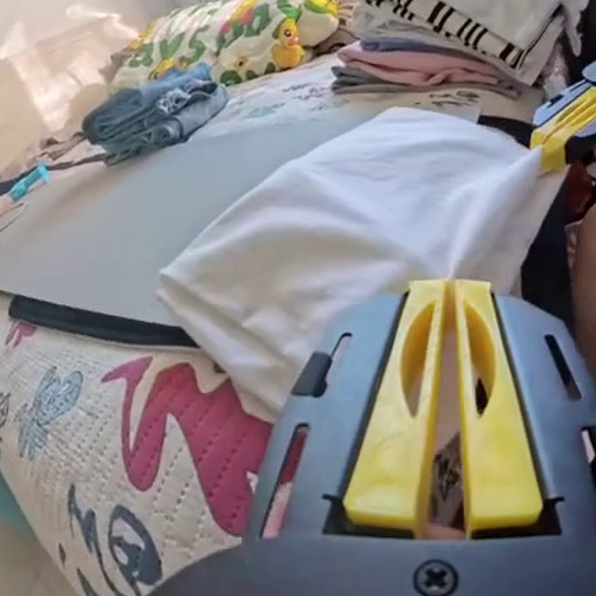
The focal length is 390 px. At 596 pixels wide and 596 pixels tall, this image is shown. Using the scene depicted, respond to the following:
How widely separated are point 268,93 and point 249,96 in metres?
0.096

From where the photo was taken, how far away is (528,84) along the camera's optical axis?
65.7cm

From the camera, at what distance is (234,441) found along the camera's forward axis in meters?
0.248

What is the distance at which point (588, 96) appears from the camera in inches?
9.52

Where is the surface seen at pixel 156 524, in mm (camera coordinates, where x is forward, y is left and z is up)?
(227, 100, -139)

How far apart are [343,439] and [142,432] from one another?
0.802ft

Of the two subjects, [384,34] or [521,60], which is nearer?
[521,60]

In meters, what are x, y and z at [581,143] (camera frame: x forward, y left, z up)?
(0.226, -0.209, 0.121)

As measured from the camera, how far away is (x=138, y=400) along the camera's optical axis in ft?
0.997

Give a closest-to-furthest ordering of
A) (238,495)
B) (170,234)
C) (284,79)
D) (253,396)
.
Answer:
(238,495), (253,396), (170,234), (284,79)

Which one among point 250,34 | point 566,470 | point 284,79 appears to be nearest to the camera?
point 566,470

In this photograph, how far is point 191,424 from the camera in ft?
0.872

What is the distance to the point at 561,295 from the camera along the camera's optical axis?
29.5 cm

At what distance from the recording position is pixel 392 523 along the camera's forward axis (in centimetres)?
6.3

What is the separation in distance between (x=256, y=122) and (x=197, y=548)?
36.78 inches

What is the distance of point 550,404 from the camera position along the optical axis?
68 millimetres

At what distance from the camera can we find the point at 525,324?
89 millimetres

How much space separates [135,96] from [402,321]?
1.107 m

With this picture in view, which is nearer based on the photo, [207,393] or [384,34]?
[207,393]

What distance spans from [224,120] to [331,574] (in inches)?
47.35

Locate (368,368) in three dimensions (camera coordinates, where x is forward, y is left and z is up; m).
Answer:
(0.091, -0.016, -0.017)

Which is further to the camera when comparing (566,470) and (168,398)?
(168,398)

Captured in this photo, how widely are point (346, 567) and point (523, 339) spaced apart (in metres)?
0.068
